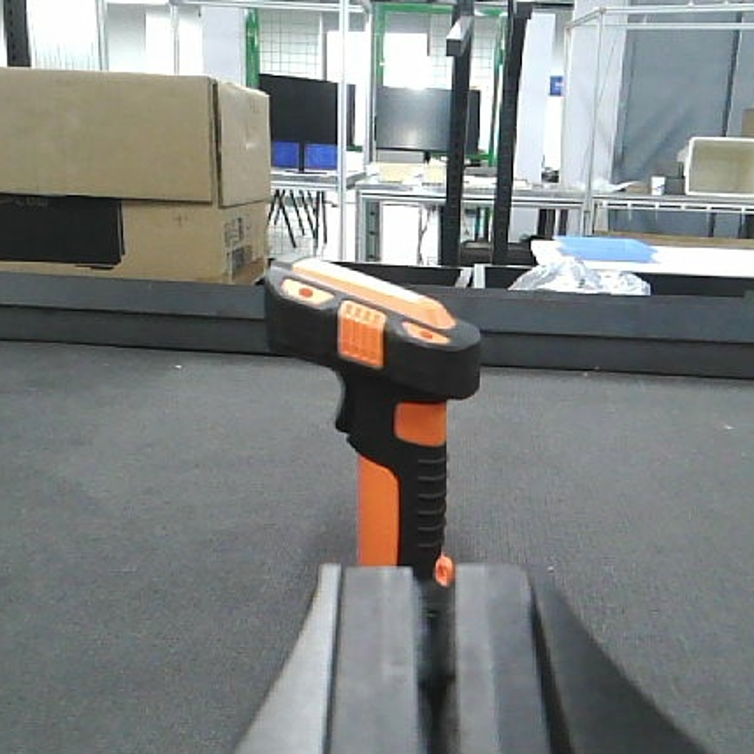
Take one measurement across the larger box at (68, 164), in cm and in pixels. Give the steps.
Actual span: about 22.0 cm
Edge pixels: (63, 273), (73, 73)
Span in pixels = sqrt((73 - 63)^2 + (273 - 73)^2) = 200 px
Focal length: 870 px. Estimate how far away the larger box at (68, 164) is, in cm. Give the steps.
Distance from the camera = focal length * actual span / span in pixels = 870 * 22.0 / 200 = 95.7 cm
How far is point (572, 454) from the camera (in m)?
0.711
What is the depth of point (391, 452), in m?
0.415
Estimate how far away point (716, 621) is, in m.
0.468
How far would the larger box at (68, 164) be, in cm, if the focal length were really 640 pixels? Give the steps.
Distance from the camera = focal length * actual span / span in pixels = 640 * 22.0 / 200 = 70.4 cm
